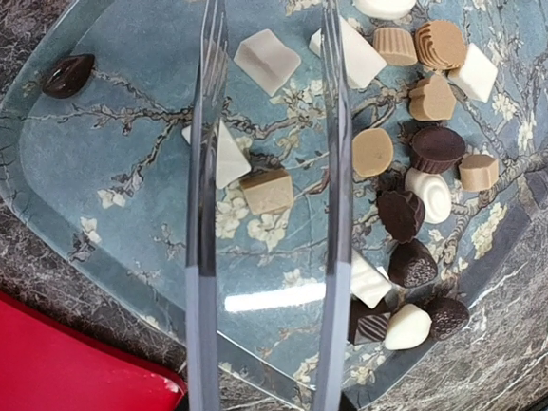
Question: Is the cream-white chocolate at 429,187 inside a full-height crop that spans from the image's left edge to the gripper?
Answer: No.

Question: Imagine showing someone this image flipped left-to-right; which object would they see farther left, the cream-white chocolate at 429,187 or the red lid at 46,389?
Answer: The cream-white chocolate.

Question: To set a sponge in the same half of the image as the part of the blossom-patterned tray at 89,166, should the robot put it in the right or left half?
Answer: Left.

